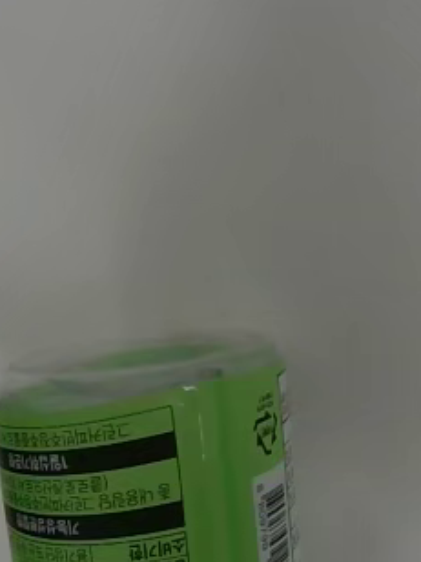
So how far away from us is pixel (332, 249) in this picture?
about 172 mm
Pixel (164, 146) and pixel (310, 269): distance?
about 49 mm
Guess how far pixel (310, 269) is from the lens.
about 174 mm
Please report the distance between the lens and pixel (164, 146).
about 186 mm
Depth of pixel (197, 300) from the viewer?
about 186 mm
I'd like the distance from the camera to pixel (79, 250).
about 197 mm
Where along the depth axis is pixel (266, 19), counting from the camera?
about 174 mm
